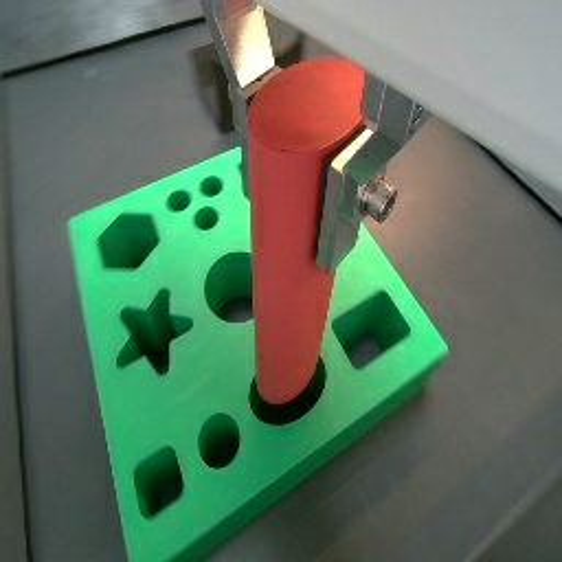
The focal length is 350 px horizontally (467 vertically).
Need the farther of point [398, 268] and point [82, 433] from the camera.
Point [398, 268]

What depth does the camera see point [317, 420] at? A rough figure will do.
22 cm

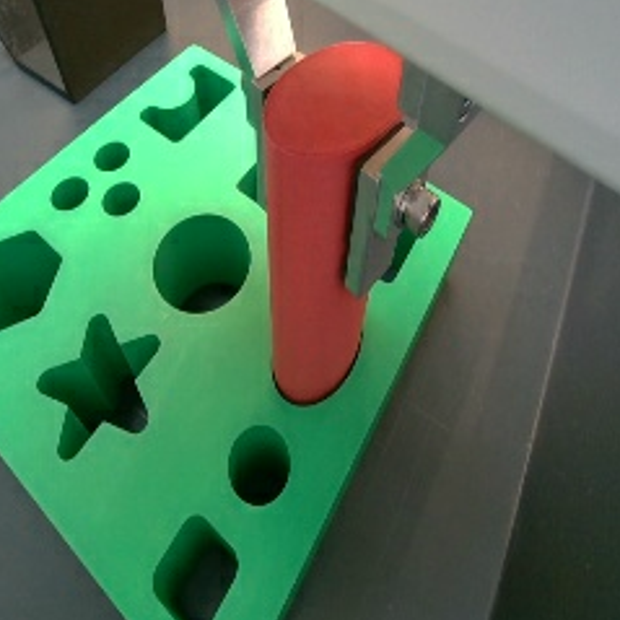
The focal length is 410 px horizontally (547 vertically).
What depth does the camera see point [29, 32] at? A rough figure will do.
37 cm

